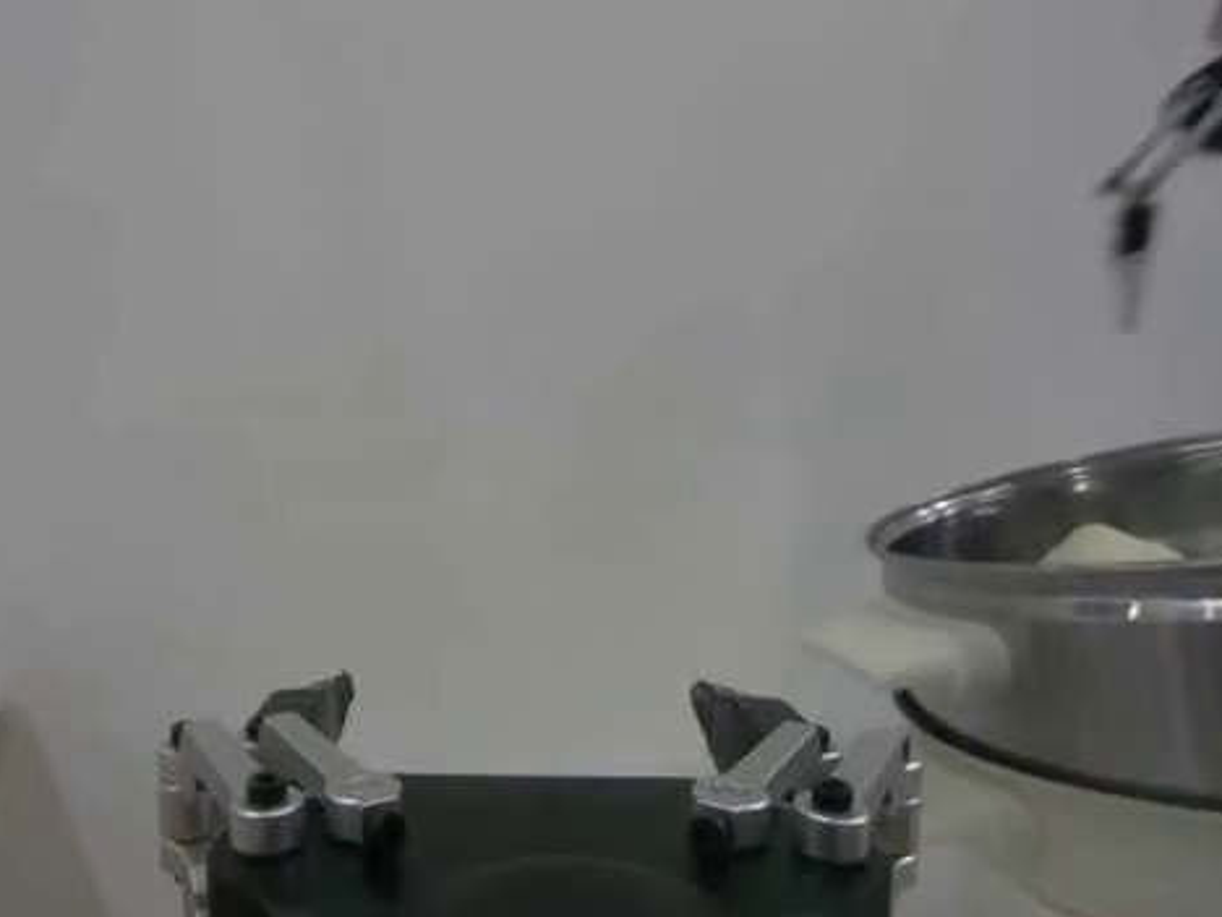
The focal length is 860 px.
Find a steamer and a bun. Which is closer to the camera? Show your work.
Steamer: pixel (1116, 628), depth ≈ 26.9 cm
Bun: pixel (1108, 542), depth ≈ 41.3 cm
Compare the depths: 26.9 < 41.3
Answer: steamer
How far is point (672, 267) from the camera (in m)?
0.683
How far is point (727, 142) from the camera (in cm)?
67.8
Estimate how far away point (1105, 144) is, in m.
0.696
